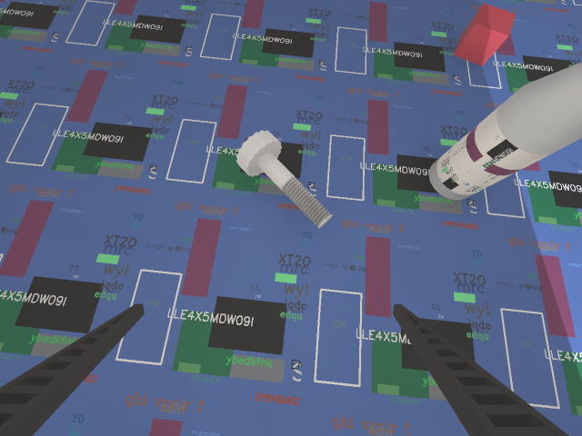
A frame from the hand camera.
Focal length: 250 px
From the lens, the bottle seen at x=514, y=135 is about eighteen centimetres away.
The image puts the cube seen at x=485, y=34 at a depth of thirty-one centimetres.
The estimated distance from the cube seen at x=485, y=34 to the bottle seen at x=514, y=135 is twenty-two centimetres.
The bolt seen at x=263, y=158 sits twenty-five centimetres from the camera.
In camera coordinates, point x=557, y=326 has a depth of twenty-four centimetres.
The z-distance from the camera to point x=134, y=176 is twenty-seven centimetres.
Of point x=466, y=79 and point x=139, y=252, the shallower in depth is point x=139, y=252.
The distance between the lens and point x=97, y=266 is twenty-five centimetres.
